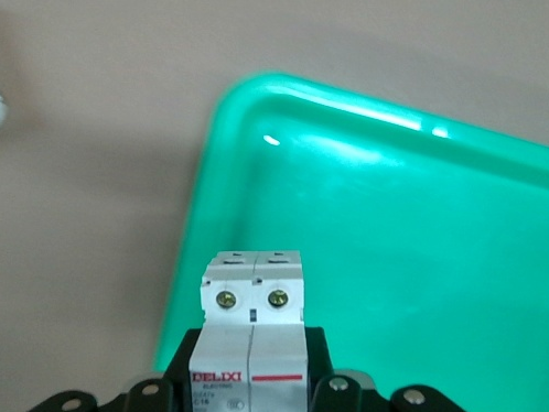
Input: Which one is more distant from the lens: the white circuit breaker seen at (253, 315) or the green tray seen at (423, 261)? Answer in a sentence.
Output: The green tray is farther.
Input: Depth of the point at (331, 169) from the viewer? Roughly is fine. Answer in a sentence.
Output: It's about 11 inches away.
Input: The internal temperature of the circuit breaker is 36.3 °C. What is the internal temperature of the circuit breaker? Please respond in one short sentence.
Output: The internal temperature of the circuit breaker is 36.3 °C.
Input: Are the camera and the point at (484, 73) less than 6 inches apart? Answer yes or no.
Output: no
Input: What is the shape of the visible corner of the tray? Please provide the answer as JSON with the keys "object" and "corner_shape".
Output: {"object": "tray", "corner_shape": "rounded"}
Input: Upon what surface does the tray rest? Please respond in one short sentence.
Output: The tray rests on a plain, light greyish-beige surface.
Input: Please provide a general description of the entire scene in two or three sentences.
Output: A glossy green tray with a raised rim lies on a plain, light greyish-beige surface. In the foreground, a white circuit breaker with red markings appears between the black parts of a gripper at the bottom edge of the view.
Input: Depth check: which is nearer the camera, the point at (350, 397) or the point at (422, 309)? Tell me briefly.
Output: The point at (350, 397), by the look of it.
